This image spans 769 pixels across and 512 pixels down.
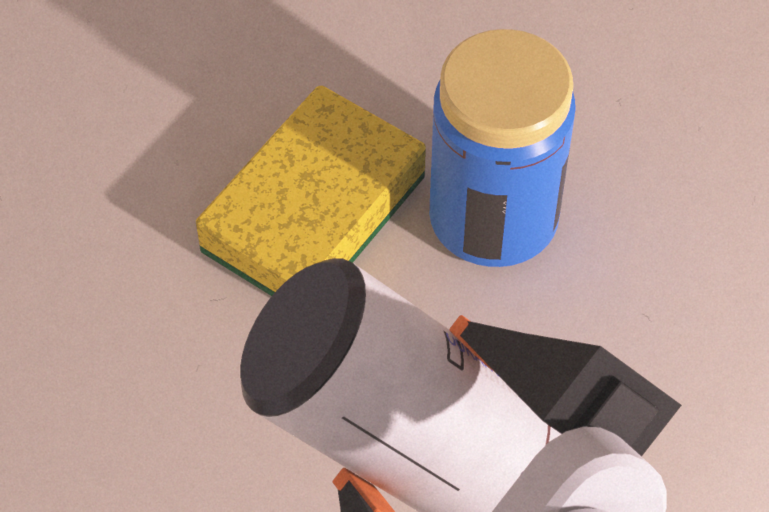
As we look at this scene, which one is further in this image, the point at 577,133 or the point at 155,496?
the point at 577,133

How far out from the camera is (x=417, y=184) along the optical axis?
97.9 centimetres

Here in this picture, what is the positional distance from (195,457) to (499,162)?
209 mm

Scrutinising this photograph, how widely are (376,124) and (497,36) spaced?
11.1 centimetres

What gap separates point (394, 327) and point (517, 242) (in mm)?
278

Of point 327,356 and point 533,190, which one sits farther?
point 533,190

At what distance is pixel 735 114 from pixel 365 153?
212mm

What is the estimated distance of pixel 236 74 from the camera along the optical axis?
1022mm

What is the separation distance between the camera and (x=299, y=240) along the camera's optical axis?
0.928 m

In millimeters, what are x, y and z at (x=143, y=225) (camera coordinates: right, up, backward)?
(-128, 16, -968)

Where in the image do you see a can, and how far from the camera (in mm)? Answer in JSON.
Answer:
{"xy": [387, 392], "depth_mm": 657}

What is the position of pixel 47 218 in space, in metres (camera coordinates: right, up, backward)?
(-0.180, 0.020, -0.970)

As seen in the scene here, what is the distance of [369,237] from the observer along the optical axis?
958 mm

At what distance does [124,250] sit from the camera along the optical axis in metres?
0.960

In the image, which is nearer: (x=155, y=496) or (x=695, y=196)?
(x=155, y=496)

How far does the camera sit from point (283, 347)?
2.197 ft

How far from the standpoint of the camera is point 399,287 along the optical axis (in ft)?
3.109

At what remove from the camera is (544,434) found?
702mm
